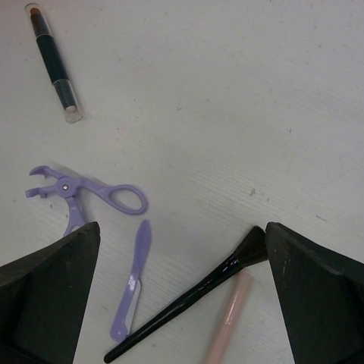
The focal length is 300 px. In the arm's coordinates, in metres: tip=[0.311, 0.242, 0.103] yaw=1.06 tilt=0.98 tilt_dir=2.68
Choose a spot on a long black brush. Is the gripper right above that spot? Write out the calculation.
Long black brush: pixel (189, 303)
Going straight down, the gripper lands at: (192, 229)
Error right in the picture ≈ -0.004 m
Error up in the picture ≈ -0.063 m
Picture right, in the arm's axes = (cos(yaw), sin(yaw)) = (cos(1.06), sin(1.06)) = (0.489, 0.872)
Picture up, in the arm's axes = (-sin(yaw), cos(yaw)) = (-0.872, 0.489)
Move = error right * picture right + error up * picture up = -0.004 * (0.489, 0.872) + (-0.063) * (-0.872, 0.489) = (0.053, -0.034) m
New position = tip + move = (0.311, 0.242) + (0.053, -0.034) = (0.364, 0.208) m
Length of the move = sqrt(0.053^2 + (-0.034)^2) = 0.063 m
Lined up (within 0.02 m)? 0.063 >= 0.02, so no
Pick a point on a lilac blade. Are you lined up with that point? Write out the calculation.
Lilac blade: pixel (132, 281)
Going straight down, the gripper lands at: (192, 229)
Error right in the picture ≈ -0.053 m
Error up in the picture ≈ -0.045 m
Picture right, in the arm's axes = (cos(yaw), sin(yaw)) = (cos(1.06), sin(1.06)) = (0.489, 0.872)
Picture up, in the arm's axes = (-sin(yaw), cos(yaw)) = (-0.872, 0.489)
Move = error right * picture right + error up * picture up = -0.053 * (0.489, 0.872) + (-0.045) * (-0.872, 0.489) = (0.013, -0.068) m
New position = tip + move = (0.311, 0.242) + (0.013, -0.068) = (0.324, 0.174) m
Length of the move = sqrt(0.013^2 + (-0.068)^2) = 0.069 m
Lined up (within 0.02 m)? 0.069 >= 0.02, so no
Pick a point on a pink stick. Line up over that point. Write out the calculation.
Pink stick: pixel (227, 322)
Going straight down, the gripper lands at: (192, 229)
Error right in the picture ≈ 0.028 m
Error up in the picture ≈ -0.078 m
Picture right, in the arm's axes = (cos(yaw), sin(yaw)) = (cos(1.06), sin(1.06)) = (0.489, 0.872)
Picture up, in the arm's axes = (-sin(yaw), cos(yaw)) = (-0.872, 0.489)
Move = error right * picture right + error up * picture up = 0.028 * (0.489, 0.872) + (-0.078) * (-0.872, 0.489) = (0.082, -0.014) m
New position = tip + move = (0.311, 0.242) + (0.082, -0.014) = (0.393, 0.228) m
Length of the move = sqrt(0.082^2 + (-0.014)^2) = 0.083 m
Already lined up (within 0.02 m)? 0.083 >= 0.02, so no
